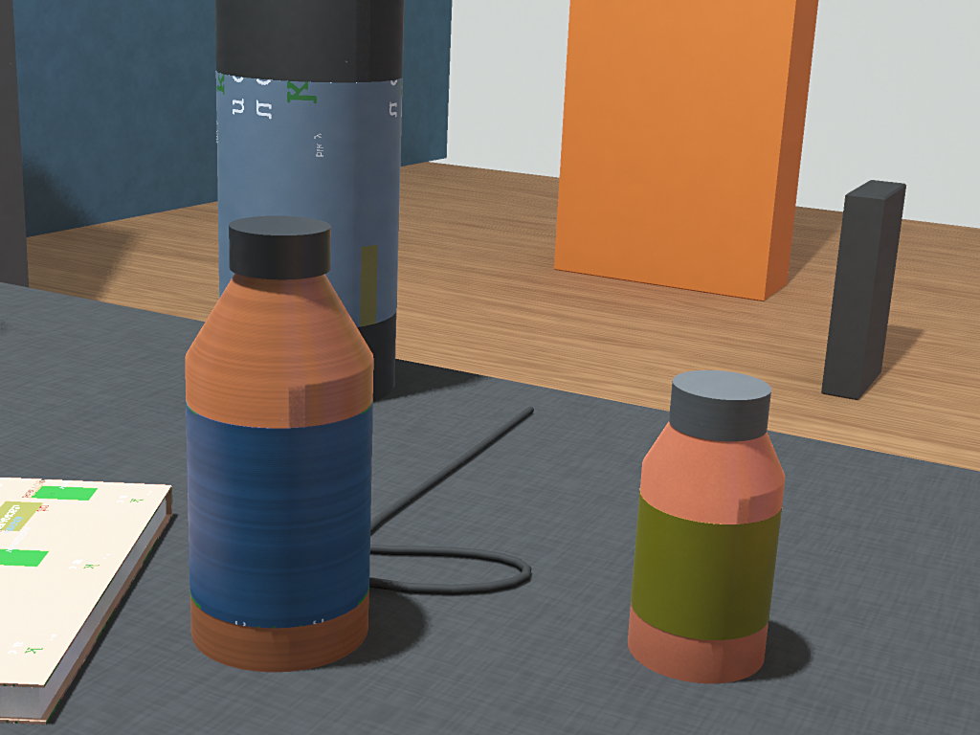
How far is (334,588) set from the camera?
41.1cm

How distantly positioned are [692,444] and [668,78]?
10.496ft

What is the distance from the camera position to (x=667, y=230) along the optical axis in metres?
3.584

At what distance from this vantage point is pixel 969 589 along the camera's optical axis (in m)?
0.489

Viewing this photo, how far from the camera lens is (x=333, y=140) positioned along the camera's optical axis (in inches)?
24.03

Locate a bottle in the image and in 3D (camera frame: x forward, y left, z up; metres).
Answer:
[278,457], at (0.391, 0.061, -0.026)

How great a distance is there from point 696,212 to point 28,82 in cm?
189.1

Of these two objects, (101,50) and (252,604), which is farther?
(101,50)

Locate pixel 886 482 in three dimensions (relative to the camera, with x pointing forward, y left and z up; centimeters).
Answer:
(58.8, -17.3, -5.0)

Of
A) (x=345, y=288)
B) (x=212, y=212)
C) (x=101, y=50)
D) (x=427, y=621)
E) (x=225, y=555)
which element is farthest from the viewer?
(x=212, y=212)

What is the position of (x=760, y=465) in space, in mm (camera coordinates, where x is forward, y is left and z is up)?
(403, -81, -29)

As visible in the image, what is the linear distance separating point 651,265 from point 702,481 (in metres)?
3.265

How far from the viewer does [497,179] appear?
526.1 centimetres

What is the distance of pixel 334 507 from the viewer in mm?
403

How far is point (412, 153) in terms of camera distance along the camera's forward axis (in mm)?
5516

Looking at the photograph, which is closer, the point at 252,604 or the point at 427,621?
the point at 252,604

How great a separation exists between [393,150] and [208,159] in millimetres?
3972

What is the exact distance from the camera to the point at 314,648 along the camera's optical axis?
41.3cm
